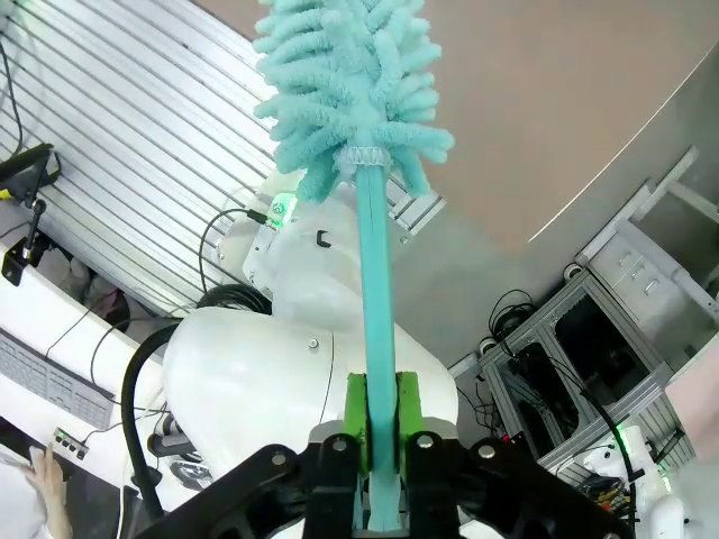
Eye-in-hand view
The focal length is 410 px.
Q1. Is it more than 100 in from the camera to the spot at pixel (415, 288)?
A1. no

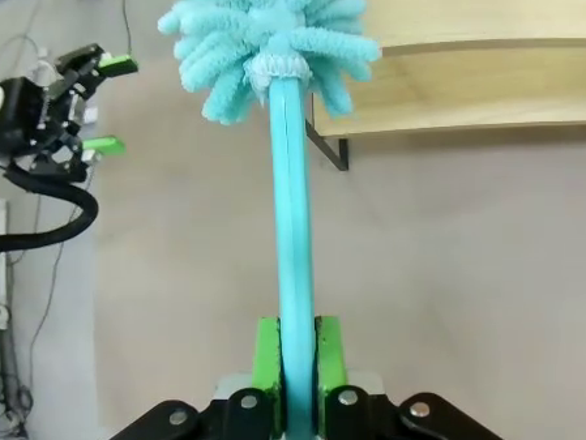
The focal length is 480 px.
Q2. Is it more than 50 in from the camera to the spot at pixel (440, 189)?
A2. no

